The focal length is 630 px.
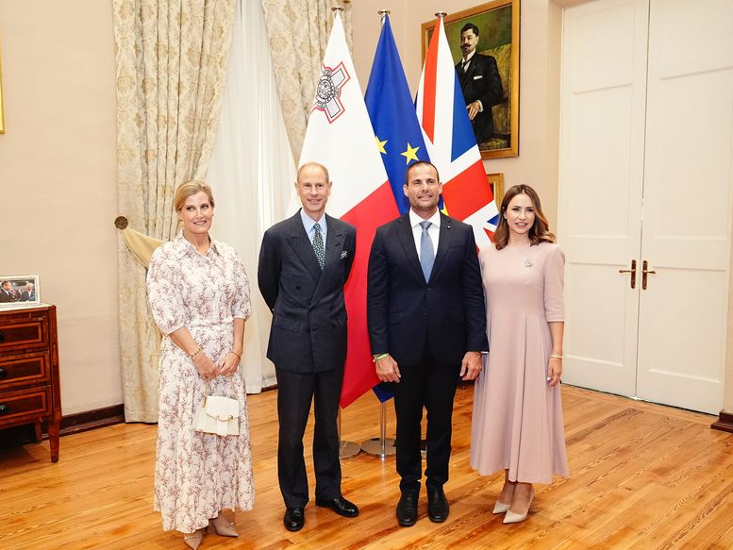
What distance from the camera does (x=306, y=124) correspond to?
5.04 meters

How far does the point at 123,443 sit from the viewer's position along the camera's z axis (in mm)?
3865

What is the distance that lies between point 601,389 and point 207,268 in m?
3.50

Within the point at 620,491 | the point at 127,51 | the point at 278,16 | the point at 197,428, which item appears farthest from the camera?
the point at 278,16

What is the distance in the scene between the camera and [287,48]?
4894 mm

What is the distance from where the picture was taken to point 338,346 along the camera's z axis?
8.92ft

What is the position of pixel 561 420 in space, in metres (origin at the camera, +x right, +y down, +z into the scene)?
(0.86, 0.64, 2.73)

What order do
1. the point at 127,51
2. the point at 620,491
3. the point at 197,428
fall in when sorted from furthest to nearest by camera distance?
the point at 127,51
the point at 620,491
the point at 197,428

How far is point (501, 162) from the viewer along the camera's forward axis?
513 centimetres

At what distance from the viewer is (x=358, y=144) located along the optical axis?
11.5 feet

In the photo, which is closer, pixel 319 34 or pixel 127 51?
pixel 127 51

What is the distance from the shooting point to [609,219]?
186 inches

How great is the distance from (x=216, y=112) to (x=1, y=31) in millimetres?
1352

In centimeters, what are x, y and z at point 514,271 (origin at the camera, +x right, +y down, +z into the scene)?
(63, -2, 266)

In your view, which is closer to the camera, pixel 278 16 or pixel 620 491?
pixel 620 491

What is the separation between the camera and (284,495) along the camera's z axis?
2778mm

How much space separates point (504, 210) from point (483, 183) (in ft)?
3.52

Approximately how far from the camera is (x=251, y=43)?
487 centimetres

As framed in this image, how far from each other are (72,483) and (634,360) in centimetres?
382

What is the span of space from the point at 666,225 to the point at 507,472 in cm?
250

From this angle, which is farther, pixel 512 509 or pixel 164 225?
pixel 164 225

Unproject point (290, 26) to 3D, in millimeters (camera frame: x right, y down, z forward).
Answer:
(-595, -1934, 4915)

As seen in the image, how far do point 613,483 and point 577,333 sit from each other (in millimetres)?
1951
